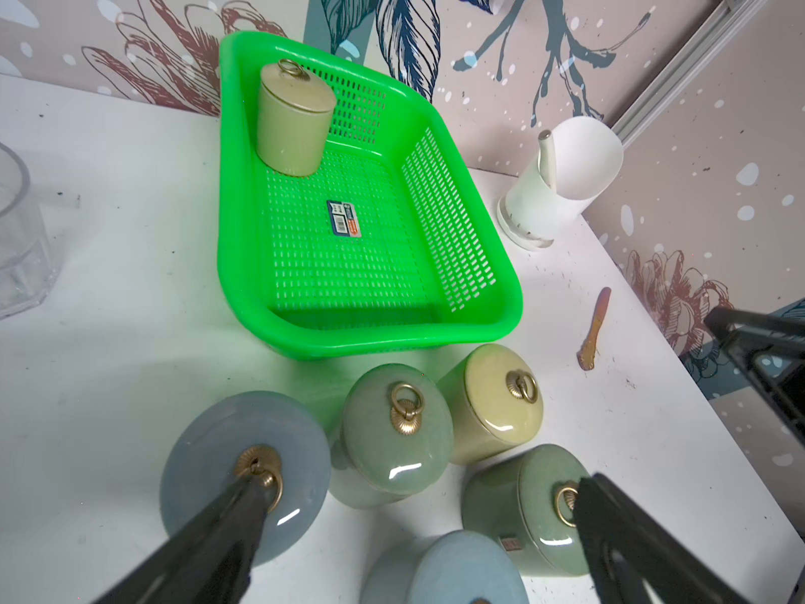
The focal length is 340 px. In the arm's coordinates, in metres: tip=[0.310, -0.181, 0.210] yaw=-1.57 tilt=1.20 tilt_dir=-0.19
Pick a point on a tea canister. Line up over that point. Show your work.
Tea canister: at (389, 439)
Going straight down, the gripper lands at: (295, 549)
Error right in the image ≈ 0.029 m
Error up in the image ≈ 0.047 m
Image right, in the arm's axes = (cos(yaw), sin(yaw)) = (cos(-1.57), sin(-1.57)) = (0.001, -1.000)
Image up, in the arm's axes = (-sin(yaw), cos(yaw)) = (1.000, 0.001)
Move = error right × image right + error up × image up = 0.029 × (0.001, -1.000) + 0.047 × (1.000, 0.001) = (0.047, -0.029) m
Target = tip + move = (0.310, -0.181) + (0.047, -0.029) = (0.357, -0.210) m
Length of the move = √(0.047² + (-0.029)²) = 0.055 m
Lined up before moving (within 0.02 m)? 0.055 ≥ 0.02, so no
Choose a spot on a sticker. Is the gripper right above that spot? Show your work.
Sticker: at (345, 227)
Going straight down, the gripper lands at: (295, 549)
Error right in the image ≈ -0.011 m, ignoring height (the point only appears right of the landing spot because of the viewpoint)
Error up in the image ≈ 0.298 m
Image right, in the arm's axes = (cos(yaw), sin(yaw)) = (cos(-1.57), sin(-1.57)) = (0.001, -1.000)
Image up, in the arm's axes = (-sin(yaw), cos(yaw)) = (1.000, 0.001)
Move = error right × image right + error up × image up = -0.011 × (0.001, -1.000) + 0.298 × (1.000, 0.001) = (0.298, 0.011) m
Target = tip + move = (0.310, -0.181) + (0.298, 0.011) = (0.608, -0.170) m
Length of the move = √(0.298² + 0.011²) = 0.298 m
Lined up (within 0.02 m)? 0.298 ≥ 0.02, so no
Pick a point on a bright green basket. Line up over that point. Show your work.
Bright green basket: at (416, 284)
Going straight down, the gripper lands at: (295, 549)
Error right in the image ≈ 0.084 m
Error up in the image ≈ 0.251 m
Image right, in the arm's axes = (cos(yaw), sin(yaw)) = (cos(-1.57), sin(-1.57)) = (0.001, -1.000)
Image up, in the arm's axes = (-sin(yaw), cos(yaw)) = (1.000, 0.001)
Move = error right × image right + error up × image up = 0.084 × (0.001, -1.000) + 0.251 × (1.000, 0.001) = (0.251, -0.084) m
Target = tip + move = (0.310, -0.181) + (0.251, -0.084) = (0.561, -0.265) m
Length of the move = √(0.251² + (-0.084)²) = 0.265 m
Lined up before moving (within 0.02 m)? 0.265 ≥ 0.02, so no
